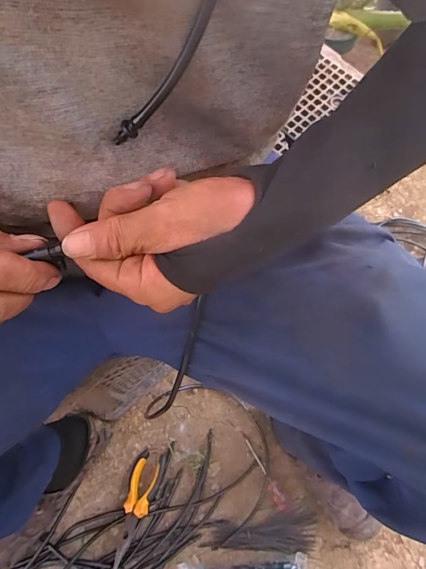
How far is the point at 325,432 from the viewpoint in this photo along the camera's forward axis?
0.266 meters

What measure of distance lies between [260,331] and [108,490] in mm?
500

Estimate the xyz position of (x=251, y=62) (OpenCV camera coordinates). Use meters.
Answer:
(0.021, -0.123, 0.211)

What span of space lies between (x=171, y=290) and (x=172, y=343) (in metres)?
0.144

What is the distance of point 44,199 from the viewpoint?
22.2 cm

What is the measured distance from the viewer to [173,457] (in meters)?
0.654

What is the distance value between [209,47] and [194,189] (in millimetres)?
73

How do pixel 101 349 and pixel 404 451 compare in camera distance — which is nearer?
pixel 404 451

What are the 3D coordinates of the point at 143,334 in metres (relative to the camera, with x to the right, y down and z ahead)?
(-0.060, 0.042, 0.327)

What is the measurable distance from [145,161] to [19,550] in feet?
1.999

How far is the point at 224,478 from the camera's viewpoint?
0.650m

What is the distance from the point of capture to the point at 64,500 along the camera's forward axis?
1.875 ft

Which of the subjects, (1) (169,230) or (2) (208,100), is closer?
(1) (169,230)

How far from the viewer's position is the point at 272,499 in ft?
2.061

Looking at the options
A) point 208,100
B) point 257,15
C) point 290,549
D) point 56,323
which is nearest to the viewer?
point 257,15

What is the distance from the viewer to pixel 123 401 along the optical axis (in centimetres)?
63.2

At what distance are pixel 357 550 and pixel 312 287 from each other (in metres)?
0.561

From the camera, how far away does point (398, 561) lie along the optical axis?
0.596m

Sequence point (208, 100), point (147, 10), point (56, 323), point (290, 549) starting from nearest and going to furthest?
1. point (147, 10)
2. point (208, 100)
3. point (56, 323)
4. point (290, 549)

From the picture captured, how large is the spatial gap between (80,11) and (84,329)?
22.6 centimetres

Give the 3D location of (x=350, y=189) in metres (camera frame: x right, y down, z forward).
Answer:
(0.070, -0.048, 0.193)

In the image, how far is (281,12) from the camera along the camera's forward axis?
190 mm

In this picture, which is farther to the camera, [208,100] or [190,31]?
[208,100]
